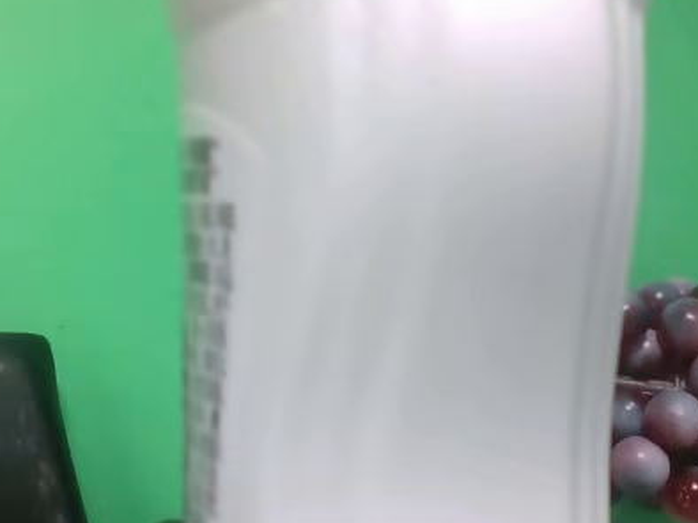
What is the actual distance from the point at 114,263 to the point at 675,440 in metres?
0.20

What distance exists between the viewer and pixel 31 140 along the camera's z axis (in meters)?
0.39

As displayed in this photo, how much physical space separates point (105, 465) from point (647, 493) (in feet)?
0.57

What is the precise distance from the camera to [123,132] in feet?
1.29

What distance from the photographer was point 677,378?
35.6 centimetres

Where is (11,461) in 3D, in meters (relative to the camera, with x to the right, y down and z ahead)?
(-0.098, 0.058, 0.314)

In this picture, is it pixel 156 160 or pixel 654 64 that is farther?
pixel 654 64

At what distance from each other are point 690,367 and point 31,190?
231mm

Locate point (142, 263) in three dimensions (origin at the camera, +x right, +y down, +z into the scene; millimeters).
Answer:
(-72, 1, 376)

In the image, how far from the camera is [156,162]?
392 millimetres

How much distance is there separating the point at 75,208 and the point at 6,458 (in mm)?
100

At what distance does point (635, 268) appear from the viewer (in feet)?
1.36

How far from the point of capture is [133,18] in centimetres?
41.1

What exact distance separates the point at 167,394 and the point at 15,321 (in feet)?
0.18

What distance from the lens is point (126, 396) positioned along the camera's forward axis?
14.09 inches

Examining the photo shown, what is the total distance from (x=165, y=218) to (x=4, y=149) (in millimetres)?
61

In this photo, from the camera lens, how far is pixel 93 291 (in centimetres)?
36.9

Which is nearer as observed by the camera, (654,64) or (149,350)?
(149,350)

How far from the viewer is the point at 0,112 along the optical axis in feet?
1.27

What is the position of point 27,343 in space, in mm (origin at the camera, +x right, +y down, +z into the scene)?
(-100, 25, 335)
